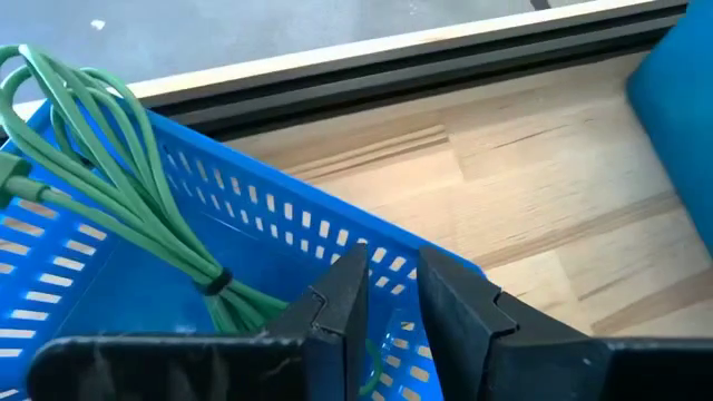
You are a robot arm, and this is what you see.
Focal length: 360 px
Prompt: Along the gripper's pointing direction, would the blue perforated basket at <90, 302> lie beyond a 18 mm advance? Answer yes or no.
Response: Yes

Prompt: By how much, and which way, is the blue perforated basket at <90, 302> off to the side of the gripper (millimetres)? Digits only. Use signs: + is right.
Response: -127

